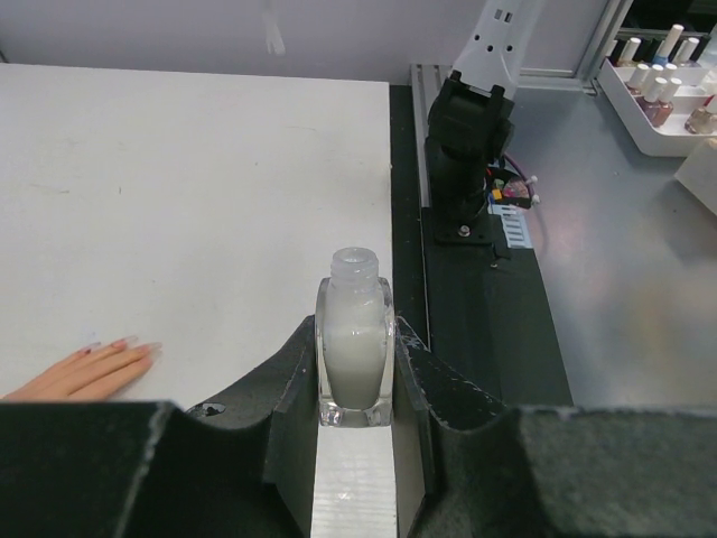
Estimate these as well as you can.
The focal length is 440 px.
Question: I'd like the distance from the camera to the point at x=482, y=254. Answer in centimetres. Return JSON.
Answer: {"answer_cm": 50.7}

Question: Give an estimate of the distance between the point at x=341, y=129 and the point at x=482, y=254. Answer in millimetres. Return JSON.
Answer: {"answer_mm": 289}

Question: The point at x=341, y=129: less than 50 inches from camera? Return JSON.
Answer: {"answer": true}

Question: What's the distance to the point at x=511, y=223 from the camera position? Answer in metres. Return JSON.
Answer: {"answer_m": 0.542}

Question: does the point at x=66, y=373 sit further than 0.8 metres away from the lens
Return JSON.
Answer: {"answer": false}

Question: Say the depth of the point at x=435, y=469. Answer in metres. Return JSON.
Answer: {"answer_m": 0.058}

